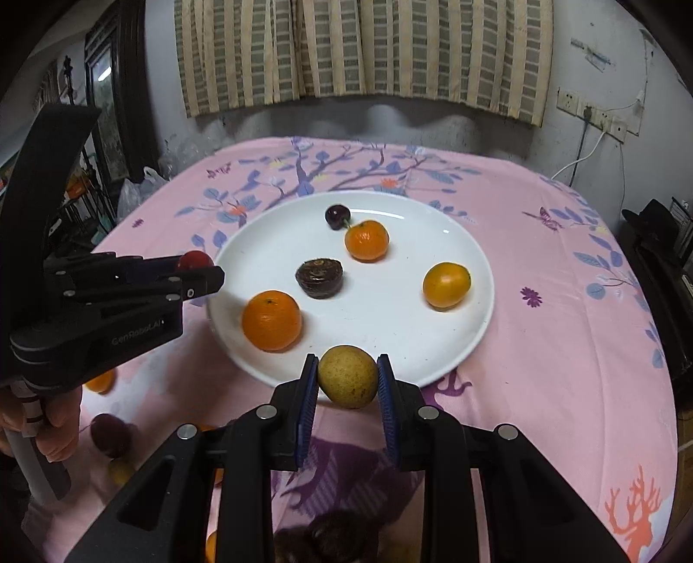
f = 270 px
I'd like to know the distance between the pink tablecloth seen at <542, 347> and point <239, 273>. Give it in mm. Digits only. 296
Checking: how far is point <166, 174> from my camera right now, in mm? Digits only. 1137
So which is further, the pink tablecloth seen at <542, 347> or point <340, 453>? pink tablecloth seen at <542, 347>
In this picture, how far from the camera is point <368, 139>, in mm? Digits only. 879
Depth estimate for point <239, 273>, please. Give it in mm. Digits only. 249
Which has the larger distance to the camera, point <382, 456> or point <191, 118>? point <191, 118>
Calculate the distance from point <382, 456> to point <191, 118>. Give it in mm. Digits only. 1522
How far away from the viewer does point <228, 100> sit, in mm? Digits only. 793
